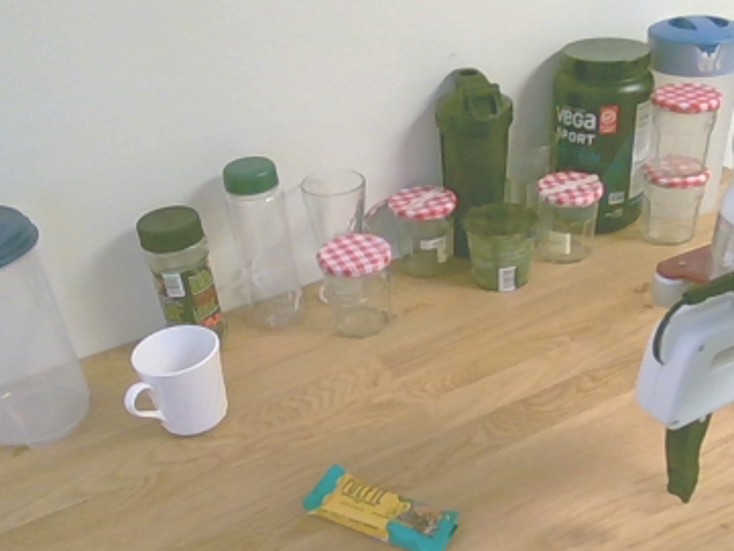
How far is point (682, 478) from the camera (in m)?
0.594
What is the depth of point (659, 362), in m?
0.508
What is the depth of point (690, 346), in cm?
49.0
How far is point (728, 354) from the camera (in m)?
0.519
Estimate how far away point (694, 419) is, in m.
0.545
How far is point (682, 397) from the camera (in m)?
0.509
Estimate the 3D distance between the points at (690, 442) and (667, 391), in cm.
7.5
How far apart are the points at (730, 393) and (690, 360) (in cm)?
6.5
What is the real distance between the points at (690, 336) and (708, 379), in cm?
4.2
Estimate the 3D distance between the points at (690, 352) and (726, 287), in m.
0.049
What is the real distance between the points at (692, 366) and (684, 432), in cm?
8.2
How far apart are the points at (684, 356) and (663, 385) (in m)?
0.026
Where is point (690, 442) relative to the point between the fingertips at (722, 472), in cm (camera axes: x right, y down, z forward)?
-4.8, -3.0, -6.4
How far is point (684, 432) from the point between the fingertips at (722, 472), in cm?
9.0
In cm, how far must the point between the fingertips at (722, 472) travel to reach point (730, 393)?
11.4
